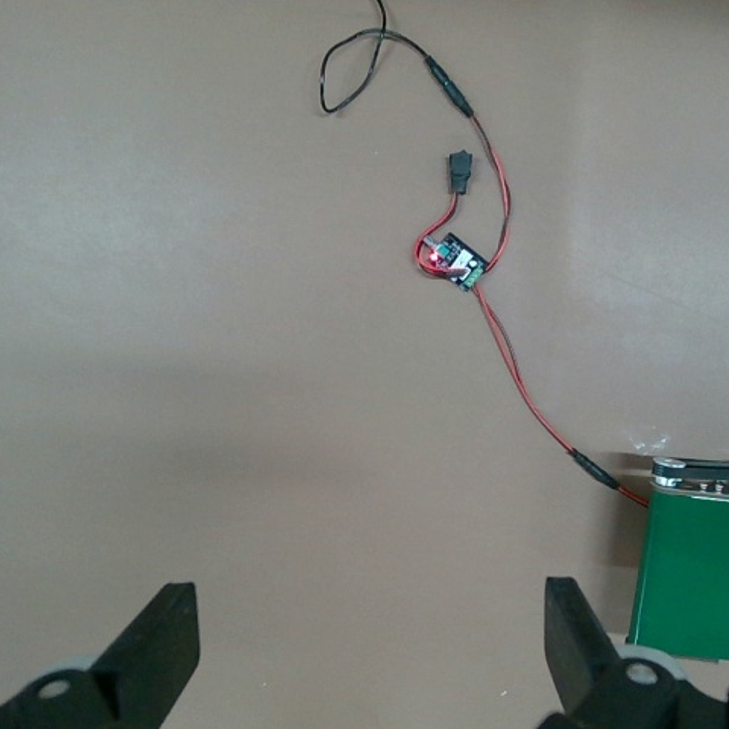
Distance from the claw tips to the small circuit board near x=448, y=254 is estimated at 43 cm.
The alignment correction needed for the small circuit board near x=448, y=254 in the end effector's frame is 4 cm right and 14 cm up.
